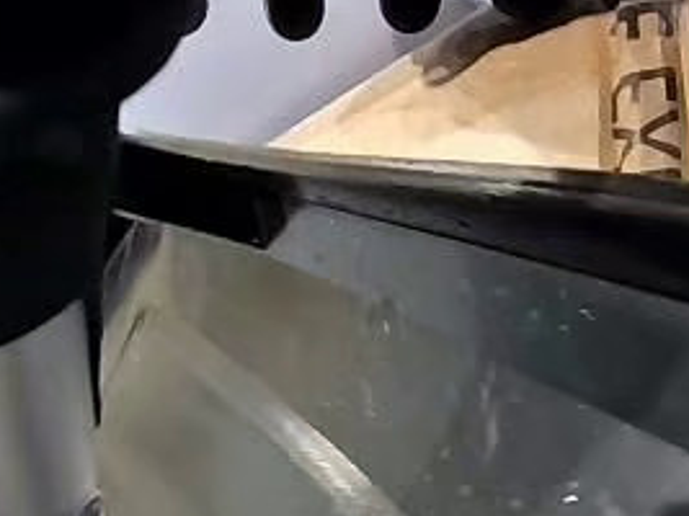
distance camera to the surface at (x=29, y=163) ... 6.4 cm
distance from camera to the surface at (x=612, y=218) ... 6.9 cm
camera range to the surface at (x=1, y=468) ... 8.5 cm
